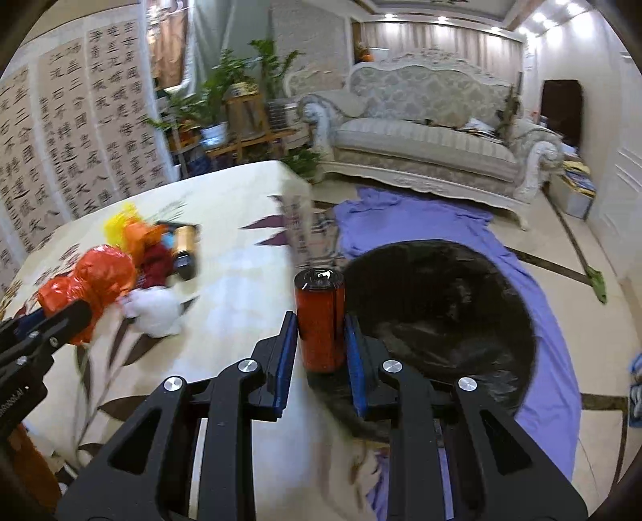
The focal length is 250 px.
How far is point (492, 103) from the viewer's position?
4.362ft

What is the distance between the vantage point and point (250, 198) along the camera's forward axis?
0.333 meters

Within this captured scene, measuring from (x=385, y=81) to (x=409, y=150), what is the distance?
3.006ft

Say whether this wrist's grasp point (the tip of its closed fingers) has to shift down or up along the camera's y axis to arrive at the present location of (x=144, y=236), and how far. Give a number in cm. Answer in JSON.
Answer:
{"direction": "up", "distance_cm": 5.9}

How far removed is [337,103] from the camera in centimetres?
153.6

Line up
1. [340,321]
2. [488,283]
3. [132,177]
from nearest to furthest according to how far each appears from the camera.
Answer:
[340,321]
[488,283]
[132,177]

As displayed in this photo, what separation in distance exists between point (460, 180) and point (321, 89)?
2714 mm

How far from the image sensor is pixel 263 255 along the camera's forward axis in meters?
0.231

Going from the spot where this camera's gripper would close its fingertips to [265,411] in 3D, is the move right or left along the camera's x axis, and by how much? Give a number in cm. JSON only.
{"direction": "left", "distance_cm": 1.8}

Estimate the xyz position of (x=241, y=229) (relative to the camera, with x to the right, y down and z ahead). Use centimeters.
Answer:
(-9.2, -3.4, 27.1)

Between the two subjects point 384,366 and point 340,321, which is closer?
point 384,366

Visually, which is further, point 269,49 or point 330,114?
point 330,114

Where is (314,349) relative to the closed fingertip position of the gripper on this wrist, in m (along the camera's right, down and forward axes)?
(-0.004, 0.005, -0.022)

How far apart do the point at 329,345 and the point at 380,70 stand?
2.401m

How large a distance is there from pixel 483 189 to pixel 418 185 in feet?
1.476

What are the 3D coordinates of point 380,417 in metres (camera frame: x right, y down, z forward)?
(0.018, 0.049, 0.064)

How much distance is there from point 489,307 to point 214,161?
5.855ft

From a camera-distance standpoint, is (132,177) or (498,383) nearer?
(498,383)

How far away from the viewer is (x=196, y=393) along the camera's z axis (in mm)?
65

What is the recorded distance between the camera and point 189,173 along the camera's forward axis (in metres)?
1.414

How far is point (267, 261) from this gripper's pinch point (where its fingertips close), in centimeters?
11.3

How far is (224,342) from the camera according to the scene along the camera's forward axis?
161mm

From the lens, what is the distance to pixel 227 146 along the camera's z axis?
1.254m

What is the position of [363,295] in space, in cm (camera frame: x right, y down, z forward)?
(5.7, 4.9, 32.9)

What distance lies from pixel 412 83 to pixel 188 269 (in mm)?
2217

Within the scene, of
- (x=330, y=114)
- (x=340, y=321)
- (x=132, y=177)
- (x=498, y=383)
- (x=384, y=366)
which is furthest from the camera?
(x=330, y=114)

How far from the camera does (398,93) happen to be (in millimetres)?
1680
